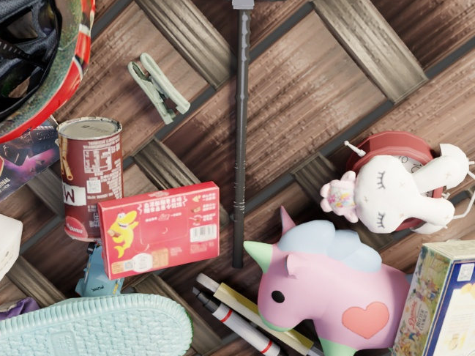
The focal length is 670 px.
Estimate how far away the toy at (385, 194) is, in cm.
63.5
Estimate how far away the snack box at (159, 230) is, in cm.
73.9
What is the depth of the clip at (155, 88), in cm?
69.7
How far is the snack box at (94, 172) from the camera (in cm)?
73.8
